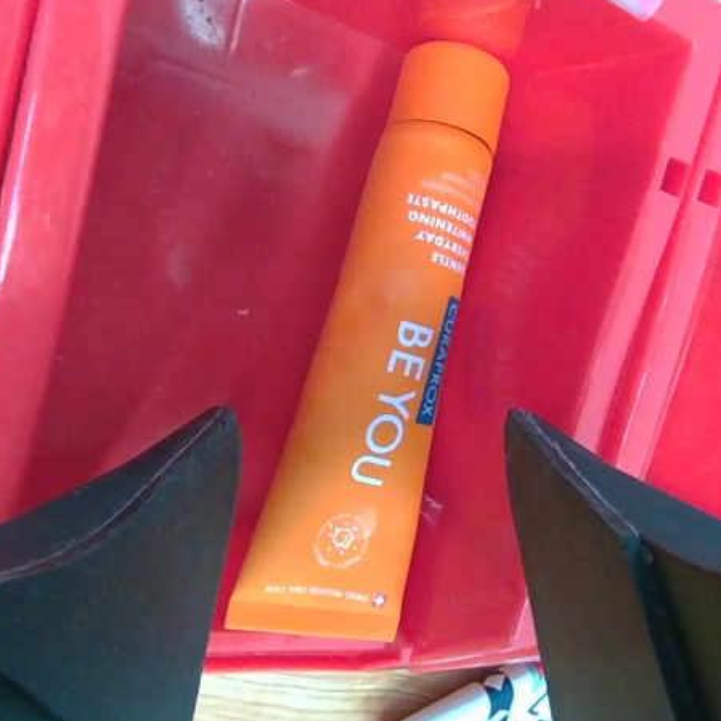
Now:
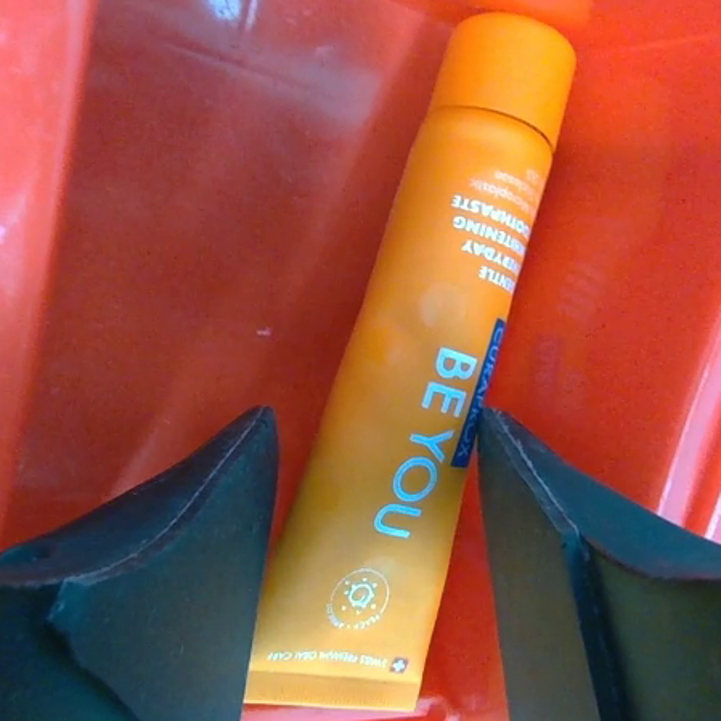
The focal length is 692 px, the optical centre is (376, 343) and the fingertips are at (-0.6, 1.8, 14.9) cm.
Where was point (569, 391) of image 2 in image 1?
[503, 356]
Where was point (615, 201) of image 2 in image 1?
[542, 197]
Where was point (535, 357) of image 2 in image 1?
[475, 326]
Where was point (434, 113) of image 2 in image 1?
[392, 124]
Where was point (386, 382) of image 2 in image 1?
[357, 351]
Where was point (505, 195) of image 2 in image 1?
[450, 192]
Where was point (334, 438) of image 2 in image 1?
[314, 399]
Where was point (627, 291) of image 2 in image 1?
[549, 270]
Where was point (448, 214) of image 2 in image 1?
[404, 209]
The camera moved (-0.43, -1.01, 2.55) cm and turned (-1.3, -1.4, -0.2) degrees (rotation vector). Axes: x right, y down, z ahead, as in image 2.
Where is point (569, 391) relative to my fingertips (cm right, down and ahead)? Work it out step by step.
Same point in image 1: (503, 356)
Lens distortion: small
Without the rotation = (503, 356) rotated by (1.3, 1.4, 0.2) degrees = (521, 341)
Shift in y = 341 - 391 = -50 px
Pixels from centre = 341 - 343 = -2 px
Depth = (focal length * move down - pixels from centre * move ahead) / shift = (692 * (-1.01) - (-2) * 2.55) / (-50) = (-698.92 - (-5.1)) / (-50) = -693.82 / (-50) = 13.9 cm
Right of the camera = (x - centre x) * depth / focal length = (569 - 376) * 13.9 / 692 = 3.9 cm
Down from the camera = (y - centre y) * depth / focal length = (391 - 343) * 13.9 / 692 = 1.0 cm
From the fingertips = (right, down, depth) - fingertips = (3.9, 1.0, 13.9) - (-0.6, 1.8, 14.9) = (4.5, -0.8, -1.0) cm
Would closing now pinch that exact spot? maybe
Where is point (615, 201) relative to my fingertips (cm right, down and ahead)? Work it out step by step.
Same point in image 1: (542, 197)
Lens distortion: small
Without the rotation = (542, 197) rotated by (1.3, 1.4, 0.2) degrees = (561, 180)
Shift in x = 561 - 615 = -54 px
Pixels from centre = 561 - 376 = 185 px
Depth = (focal length * move right - pixels from centre * move ahead) / shift = (692 * (-0.43) - 185 * 2.55) / (-54) = (-297.56 - 471.75) / (-54) = -769.31 / (-54) = 14.2 cm
Right of the camera = (x - centre x) * depth / focal length = (615 - 376) * 14.2 / 692 = 4.9 cm
Down from the camera = (y - centre y) * depth / focal length = (201 - 343) * 14.2 / 692 = -2.9 cm
From the fingertips = (right, down, depth) - fingertips = (4.9, -2.9, 14.2) - (-0.6, 1.8, 14.9) = (5.5, -4.7, -0.7) cm
Would closing now pinch that exact spot? no
